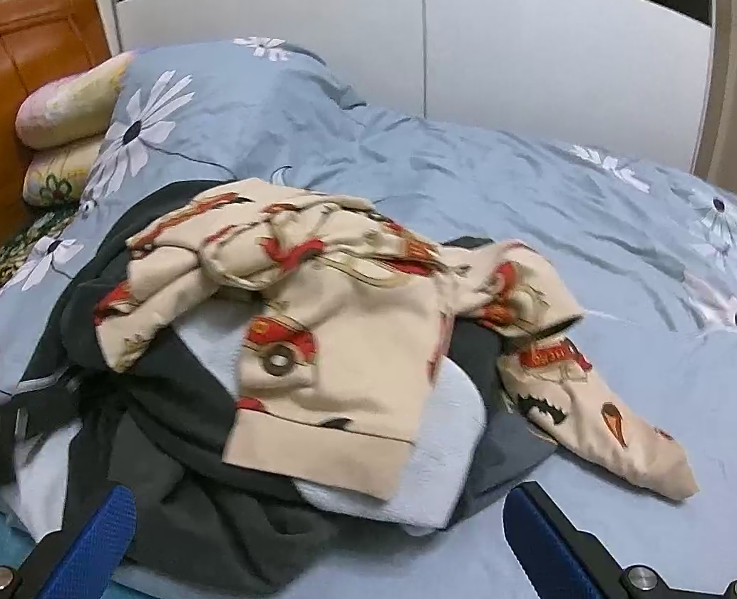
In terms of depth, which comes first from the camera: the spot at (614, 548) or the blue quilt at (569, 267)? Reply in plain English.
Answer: The spot at (614, 548) is closest.
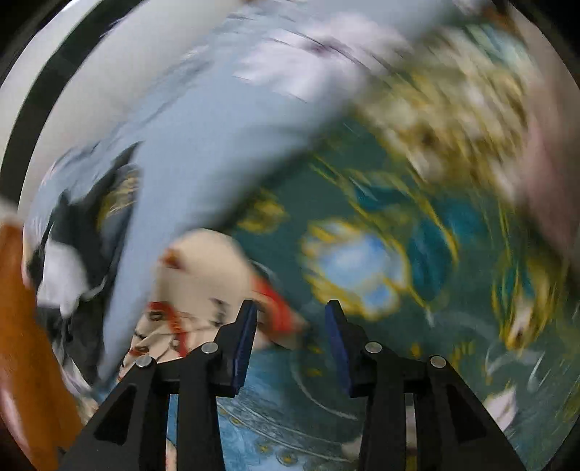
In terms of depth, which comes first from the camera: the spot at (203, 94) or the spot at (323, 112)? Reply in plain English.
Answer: The spot at (323, 112) is closest.
